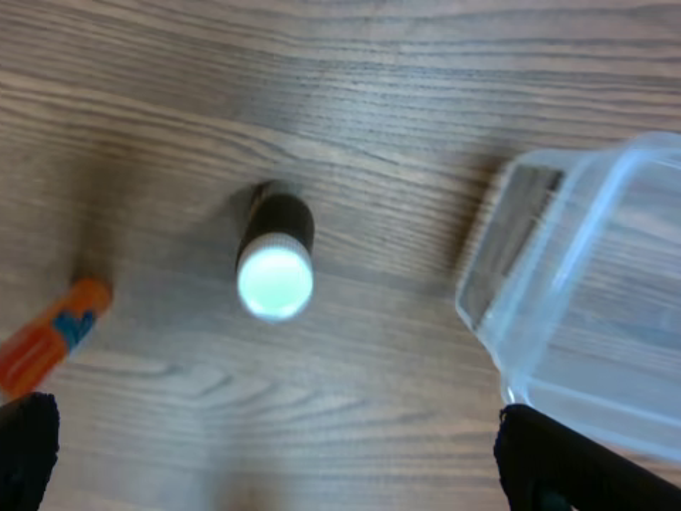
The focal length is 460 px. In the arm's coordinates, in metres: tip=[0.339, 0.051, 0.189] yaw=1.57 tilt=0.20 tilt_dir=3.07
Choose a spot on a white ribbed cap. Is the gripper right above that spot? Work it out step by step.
White ribbed cap: at (275, 277)
Spot straight below the gripper: (270, 290)
Error right in the image ≈ 0.002 m
Error up in the image ≈ 0.006 m
Image right, in the arm's axes = (cos(yaw), sin(yaw)) = (cos(1.57), sin(1.57)) = (0.001, 1.000)
Image up, in the arm's axes = (-sin(yaw), cos(yaw)) = (-1.000, 0.001)
Move = error right × image right + error up × image up = 0.002 × (0.001, 1.000) + 0.006 × (-1.000, 0.001) = (-0.006, 0.002) m
New position = tip + move = (0.339, 0.051) + (-0.006, 0.002) = (0.333, 0.053) m
Length of the move = √((-0.006)² + 0.002²) = 0.006 m
Lined up (within 0.02 m)? 0.006 < 0.02, so yes
